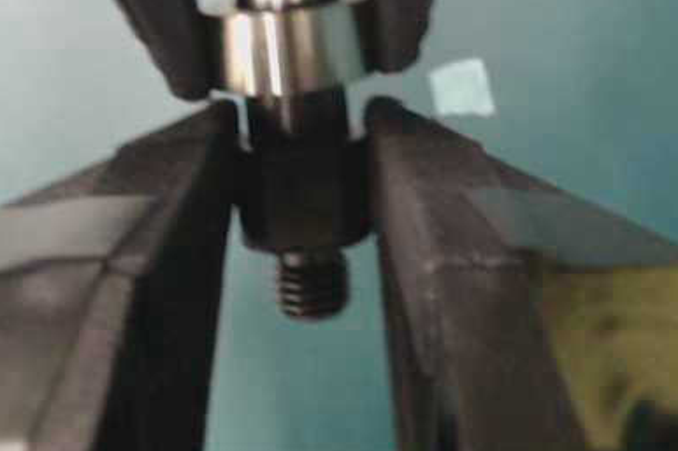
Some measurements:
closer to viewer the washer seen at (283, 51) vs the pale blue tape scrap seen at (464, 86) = The washer
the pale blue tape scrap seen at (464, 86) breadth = 1.3 cm
